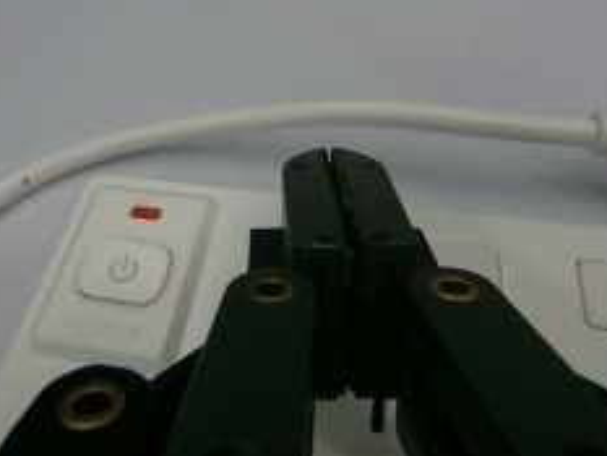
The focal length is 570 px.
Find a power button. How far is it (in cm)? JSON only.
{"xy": [126, 267], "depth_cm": 11.4}
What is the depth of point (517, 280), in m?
0.107
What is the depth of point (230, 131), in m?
0.155
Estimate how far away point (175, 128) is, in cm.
15.7
